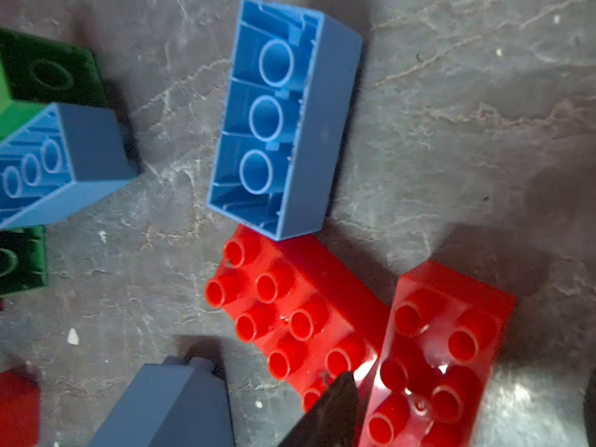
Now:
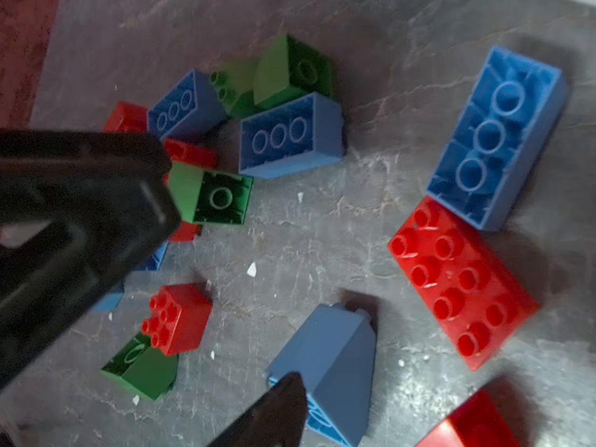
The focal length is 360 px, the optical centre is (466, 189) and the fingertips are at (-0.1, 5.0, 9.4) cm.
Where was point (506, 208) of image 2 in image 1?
[321, 200]
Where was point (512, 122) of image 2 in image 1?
[292, 92]
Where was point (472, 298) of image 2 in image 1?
[294, 323]
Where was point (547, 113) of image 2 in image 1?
[329, 72]
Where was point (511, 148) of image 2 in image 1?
[295, 127]
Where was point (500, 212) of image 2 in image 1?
[308, 209]
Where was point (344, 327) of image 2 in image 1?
[169, 389]
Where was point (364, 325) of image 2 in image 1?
[198, 377]
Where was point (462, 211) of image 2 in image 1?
[256, 221]
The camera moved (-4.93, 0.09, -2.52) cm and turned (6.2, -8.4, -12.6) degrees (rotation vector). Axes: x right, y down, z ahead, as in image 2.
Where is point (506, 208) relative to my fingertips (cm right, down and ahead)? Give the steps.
Match in image 1: (321, 200)
Lens distortion: small
With the camera's turn undone = (321, 200) rotated by (-6.2, 8.4, 12.6) degrees = (375, 213)
Parallax in x = 375 - 506 = -131 px
Pixels from centre = 375 - 466 = -91 px
Depth = (focal length * move right - pixels from centre * move ahead) / parallax = (360 * (-4.93) - (-91) * (-2.52)) / (-131) = (-1774.8 - 229.32) / (-131) = -2004.12 / (-131) = 15.3 cm
Right of the camera = (x - centre x) * depth / focal length = (506 - 466) * 15.3 / 360 = 1.7 cm
Down from the camera = (y - centre y) * depth / focal length = (208 - 189) * 15.3 / 360 = 0.8 cm
From the fingertips = (right, down, depth) - fingertips = (1.7, 0.8, 15.3) - (-0.1, 5.0, 9.4) = (1.8, -4.2, 5.9) cm
Would closing now pinch that exact spot? no
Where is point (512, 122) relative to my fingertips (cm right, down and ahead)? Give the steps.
Match in image 1: (292, 92)
Lens distortion: small
With the camera's turn undone = (292, 92) rotated by (-6.2, 8.4, 12.6) degrees = (375, 109)
Parallax in x = 375 - 512 = -137 px
Pixels from centre = 375 - 466 = -91 px
Depth = (focal length * move right - pixels from centre * move ahead) / parallax = (360 * (-4.93) - (-91) * (-2.52)) / (-137) = (-1774.8 - 229.32) / (-137) = -2004.12 / (-137) = 14.6 cm
Right of the camera = (x - centre x) * depth / focal length = (512 - 466) * 14.6 / 360 = 1.9 cm
Down from the camera = (y - centre y) * depth / focal length = (122 - 189) * 14.6 / 360 = -2.7 cm
From the fingertips = (right, down, depth) - fingertips = (1.9, -2.7, 14.6) - (-0.1, 5.0, 9.4) = (2.0, -7.7, 5.2) cm
Would closing now pinch that exact spot? no
